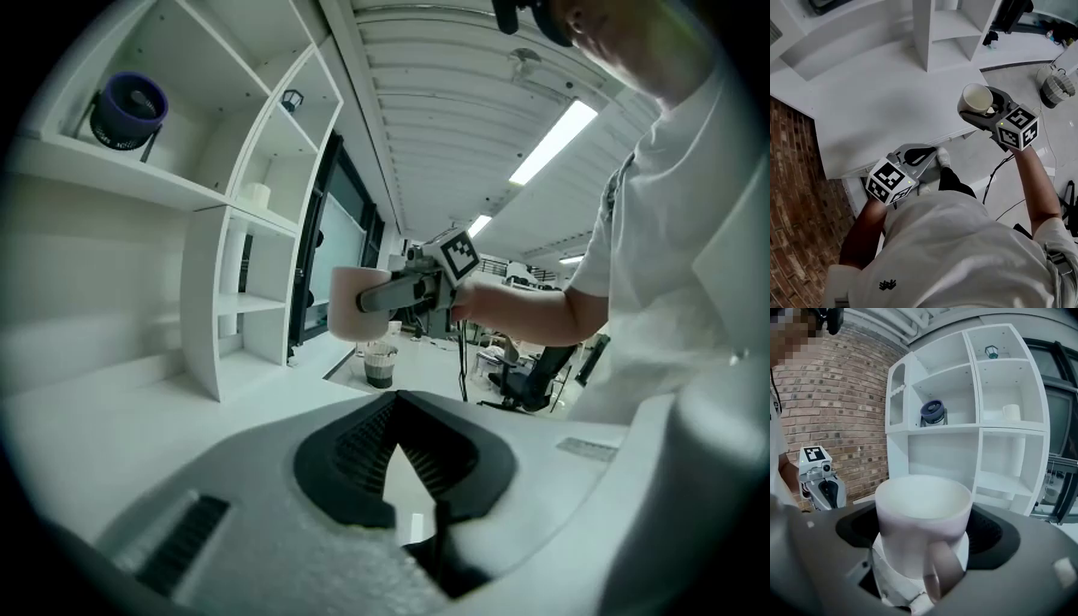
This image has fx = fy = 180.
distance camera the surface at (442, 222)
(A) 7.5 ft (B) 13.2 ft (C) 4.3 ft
(B)

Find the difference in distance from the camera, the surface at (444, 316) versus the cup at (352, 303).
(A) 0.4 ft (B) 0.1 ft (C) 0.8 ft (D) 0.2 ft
(D)

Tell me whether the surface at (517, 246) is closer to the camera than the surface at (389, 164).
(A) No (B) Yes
(A)

